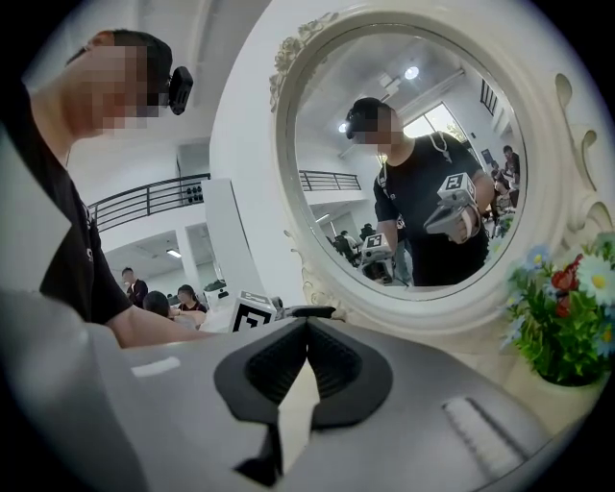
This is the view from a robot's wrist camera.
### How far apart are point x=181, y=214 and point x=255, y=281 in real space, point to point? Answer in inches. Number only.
109.4

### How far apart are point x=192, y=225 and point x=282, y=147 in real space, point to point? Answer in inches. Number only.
126.3

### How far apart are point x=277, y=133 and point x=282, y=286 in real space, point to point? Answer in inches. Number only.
24.6

